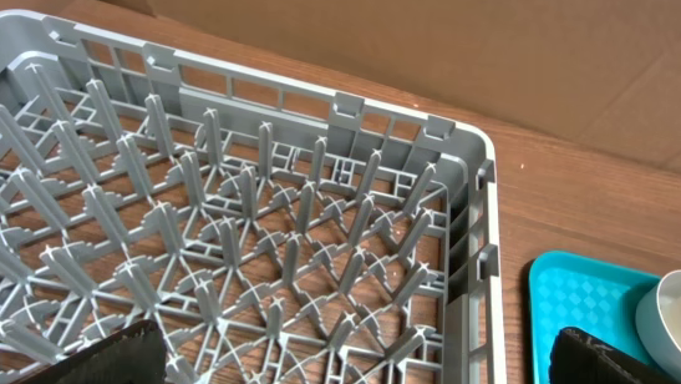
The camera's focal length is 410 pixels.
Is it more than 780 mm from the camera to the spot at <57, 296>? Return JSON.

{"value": false}

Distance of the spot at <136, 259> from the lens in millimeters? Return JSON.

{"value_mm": 362}

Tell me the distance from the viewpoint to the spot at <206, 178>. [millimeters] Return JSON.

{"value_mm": 432}

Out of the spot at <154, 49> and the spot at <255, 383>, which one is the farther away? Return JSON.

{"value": "spot at <154, 49>"}

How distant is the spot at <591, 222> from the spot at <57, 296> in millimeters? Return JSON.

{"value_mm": 583}

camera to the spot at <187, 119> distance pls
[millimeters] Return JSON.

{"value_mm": 463}

